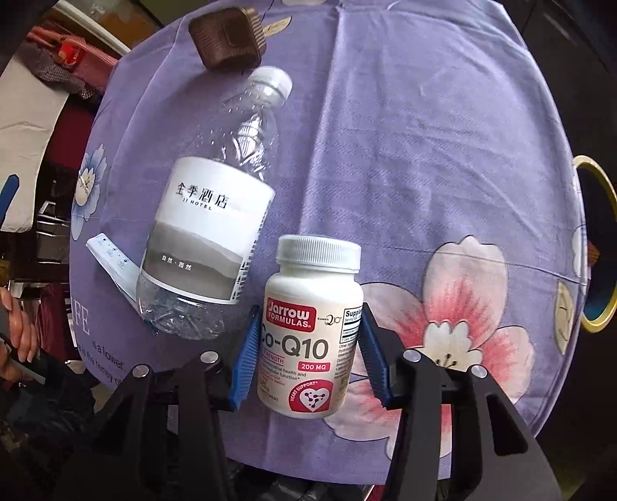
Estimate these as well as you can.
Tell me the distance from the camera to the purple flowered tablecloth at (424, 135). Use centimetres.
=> That's 13.1 centimeters.
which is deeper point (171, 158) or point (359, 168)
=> The farther one is point (171, 158).
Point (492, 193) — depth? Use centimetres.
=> 11.9 centimeters from the camera.
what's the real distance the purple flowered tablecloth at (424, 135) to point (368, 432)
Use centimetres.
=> 20.8 centimeters or so.
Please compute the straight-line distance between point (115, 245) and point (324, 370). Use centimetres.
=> I get 23.4 centimeters.
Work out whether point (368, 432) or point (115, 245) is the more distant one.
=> Point (115, 245), I'd say.
